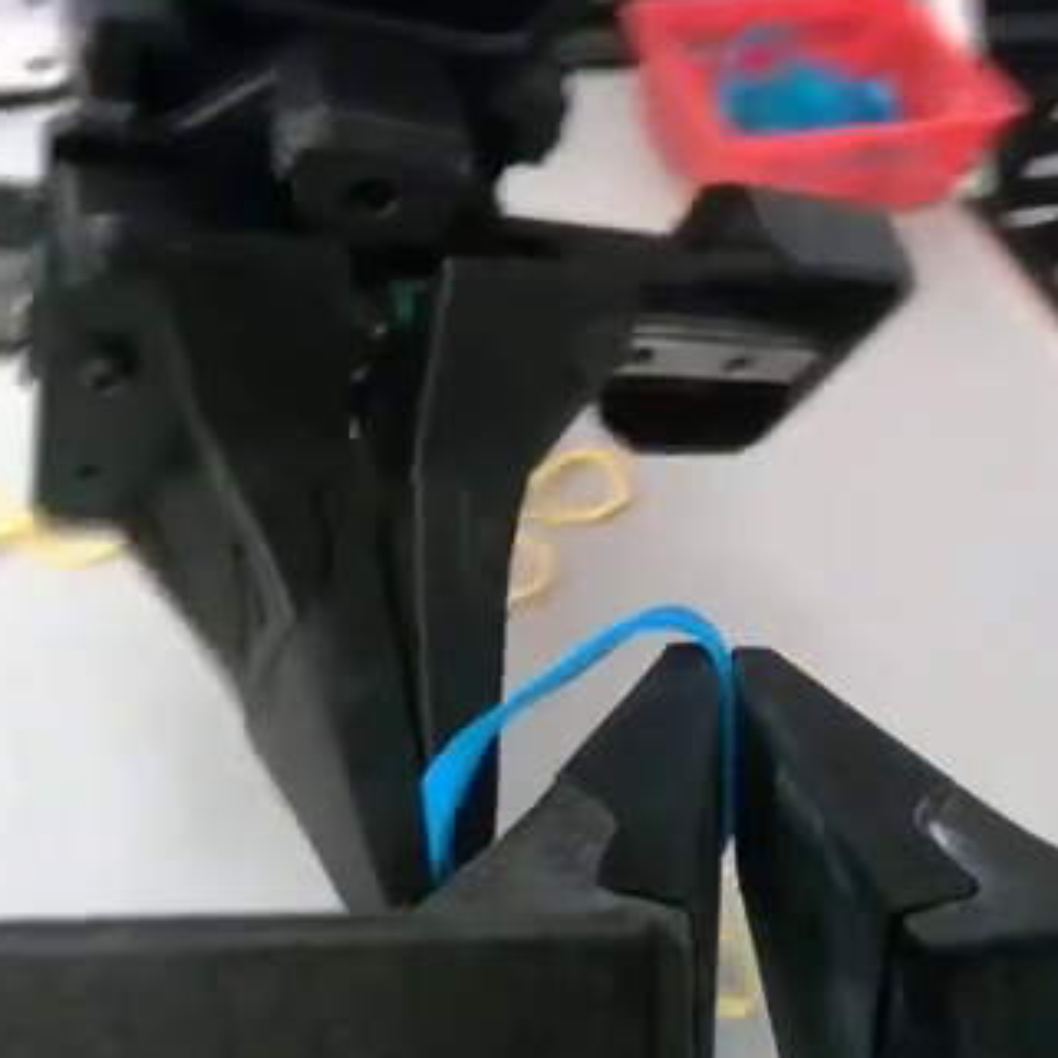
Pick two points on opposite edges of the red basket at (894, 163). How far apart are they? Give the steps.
True size ≈ 17.2 cm
Opposite edges: (644, 97), (1023, 97)
Size in pixels = 1023 − 644 = 379 px
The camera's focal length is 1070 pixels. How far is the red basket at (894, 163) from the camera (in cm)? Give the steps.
Distance = focal length × true size / size in pixels = 1070 × 17.2 / 379 = 48.6 cm
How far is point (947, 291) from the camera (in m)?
0.482
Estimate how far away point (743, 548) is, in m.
0.374
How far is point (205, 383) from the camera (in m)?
0.114
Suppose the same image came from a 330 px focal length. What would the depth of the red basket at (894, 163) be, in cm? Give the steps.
Distance = focal length × true size / size in pixels = 330 × 17.2 / 379 = 15.0 cm
